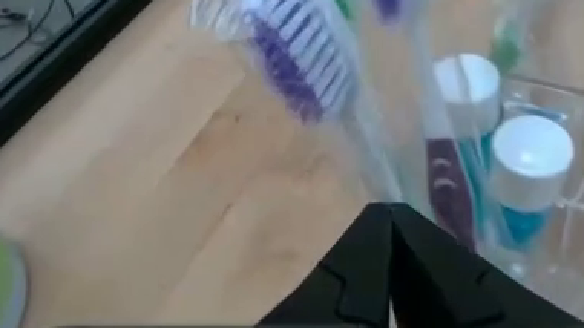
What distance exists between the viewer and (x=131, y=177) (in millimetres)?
286

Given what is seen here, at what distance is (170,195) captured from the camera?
0.897 ft

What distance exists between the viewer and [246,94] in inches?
11.83

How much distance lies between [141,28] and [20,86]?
86 mm

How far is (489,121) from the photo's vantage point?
15.1 centimetres

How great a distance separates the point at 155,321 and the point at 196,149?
3.70 inches

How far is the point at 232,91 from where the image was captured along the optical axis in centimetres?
30.4

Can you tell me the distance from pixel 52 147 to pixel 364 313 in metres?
0.293

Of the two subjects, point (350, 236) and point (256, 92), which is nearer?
point (350, 236)

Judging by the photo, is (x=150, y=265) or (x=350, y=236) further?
(x=150, y=265)

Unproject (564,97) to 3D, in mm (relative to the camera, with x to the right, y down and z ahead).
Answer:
(144, -35, 248)

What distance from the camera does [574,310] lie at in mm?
197

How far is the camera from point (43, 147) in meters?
0.313

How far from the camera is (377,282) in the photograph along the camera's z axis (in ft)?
0.231

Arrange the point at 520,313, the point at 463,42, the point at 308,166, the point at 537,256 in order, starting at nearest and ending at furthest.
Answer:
the point at 520,313, the point at 537,256, the point at 308,166, the point at 463,42

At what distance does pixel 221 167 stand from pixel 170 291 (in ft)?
0.226

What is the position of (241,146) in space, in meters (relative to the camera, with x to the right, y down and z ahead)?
(-0.027, -0.010, 0.280)
